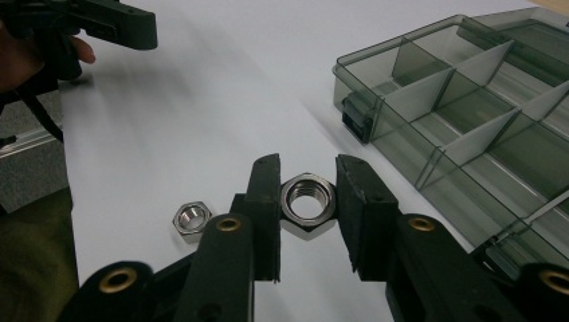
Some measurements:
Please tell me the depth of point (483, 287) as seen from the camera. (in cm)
Looks like 4.8 centimeters.
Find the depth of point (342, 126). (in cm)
About 22.5 centimeters.
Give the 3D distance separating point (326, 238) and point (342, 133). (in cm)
My estimate is 8.5 centimeters.
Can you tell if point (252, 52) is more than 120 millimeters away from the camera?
yes
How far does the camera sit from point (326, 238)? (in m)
The camera is 0.171 meters from point (326, 238).
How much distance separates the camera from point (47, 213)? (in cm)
Approximately 24.3 centimeters.
